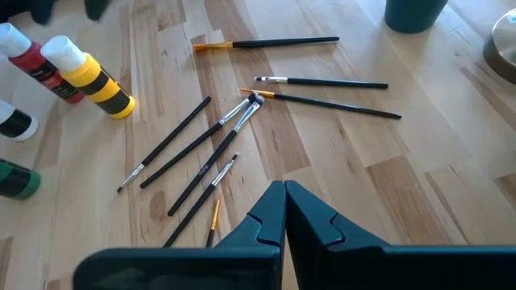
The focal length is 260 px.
> Camera distance of the yellow bottle at pixel (81, 71)? A rough figure will do. Reply in plain English.
From the viewpoint of this photo, the yellow bottle at pixel (81, 71) is 10 inches away.
> Please estimate how far the yellow bottle at pixel (81, 71) lies from the teal bottle at pixel (411, 14). A rough figure will do. Reply in plain English.
Between the yellow bottle at pixel (81, 71) and the teal bottle at pixel (411, 14), the distance is 13 inches.
> Could you tell me whether the yellow bottle at pixel (81, 71) would fit into a gap 0.8 inches wide?
no
